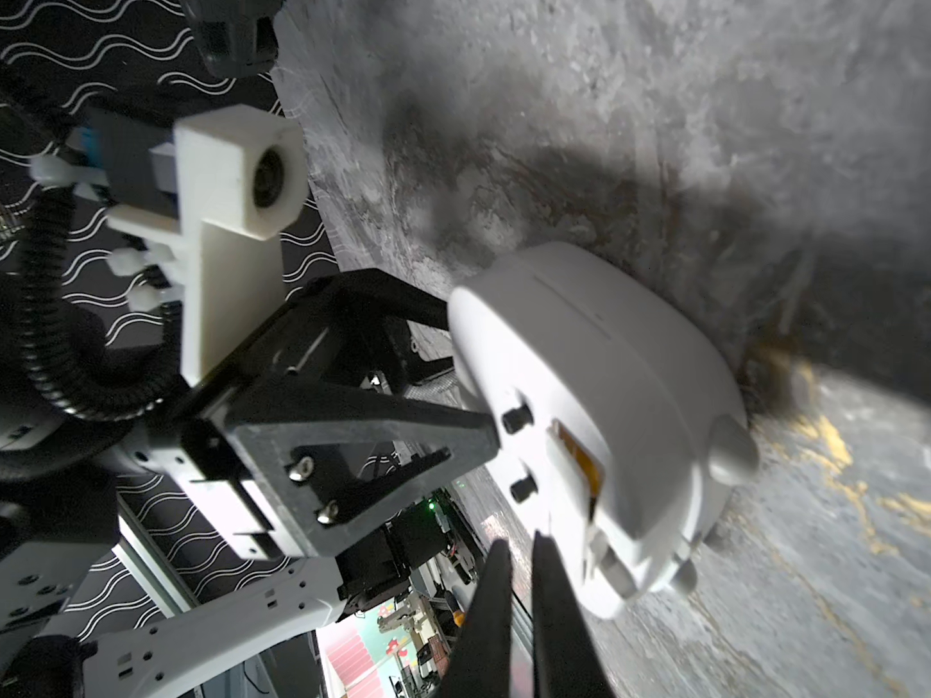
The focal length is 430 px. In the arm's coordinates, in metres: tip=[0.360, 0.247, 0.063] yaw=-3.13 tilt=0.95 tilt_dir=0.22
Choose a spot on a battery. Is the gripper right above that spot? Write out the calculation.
Battery: pixel (579, 462)
Spot straight below the gripper: (580, 524)
Gap right in the picture ~ -0.005 m
Gap up in the picture ~ 0.013 m
Picture right, in the arm's axes = (cos(yaw), sin(yaw)) = (cos(-3.13), sin(-3.13)) = (-1.000, -0.012)
Picture up, in the arm's axes = (-sin(yaw), cos(yaw)) = (0.012, -1.000)
Move = gap right * picture right + gap up * picture up = -0.005 * (-1.000, -0.012) + 0.013 * (0.012, -1.000) = (0.005, -0.013) m
Target = tip + move = (0.360, 0.247) + (0.005, -0.013) = (0.365, 0.234) m
Distance to move = sqrt(0.005**2 + (-0.013)**2) = 0.014 m
Lined up (within 0.02 m)? 0.014 < 0.02, so yes
